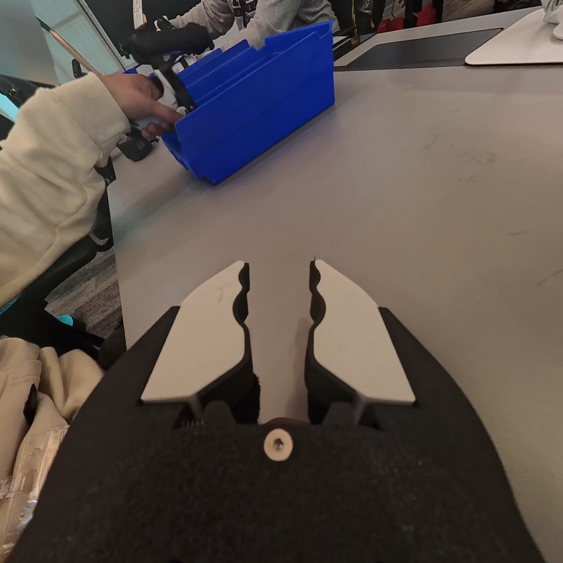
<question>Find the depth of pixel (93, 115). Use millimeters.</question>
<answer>about 333 mm</answer>
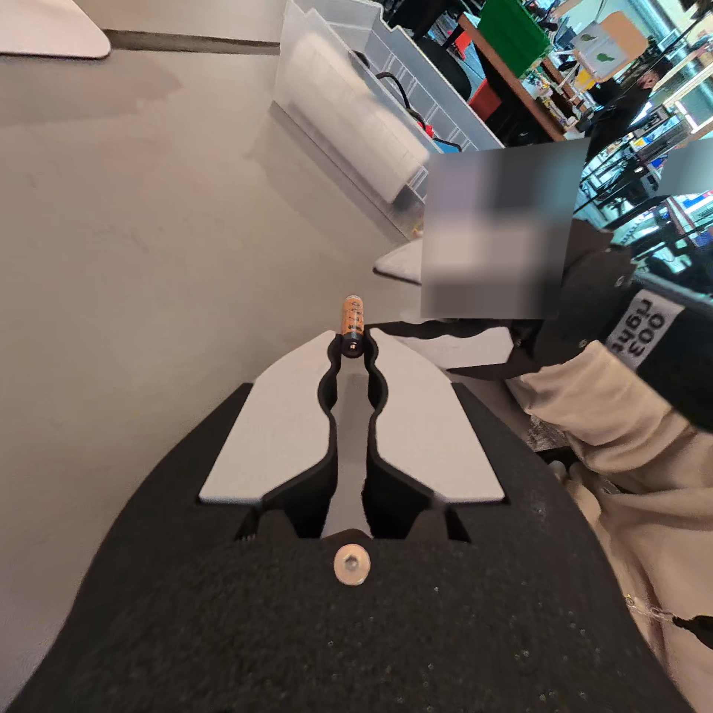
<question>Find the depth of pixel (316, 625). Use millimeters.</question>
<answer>about 43 mm</answer>
